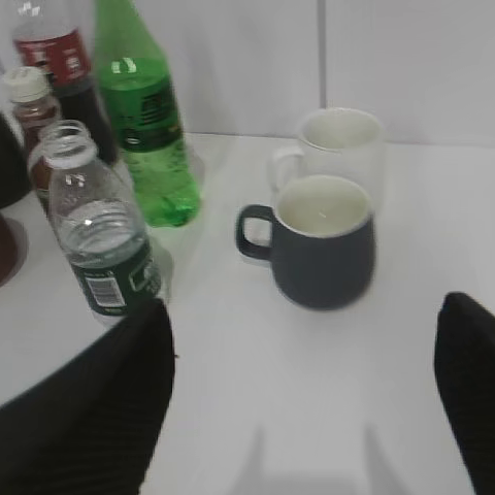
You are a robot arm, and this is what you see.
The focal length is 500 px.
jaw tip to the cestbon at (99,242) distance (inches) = 10.2
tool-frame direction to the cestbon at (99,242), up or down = down
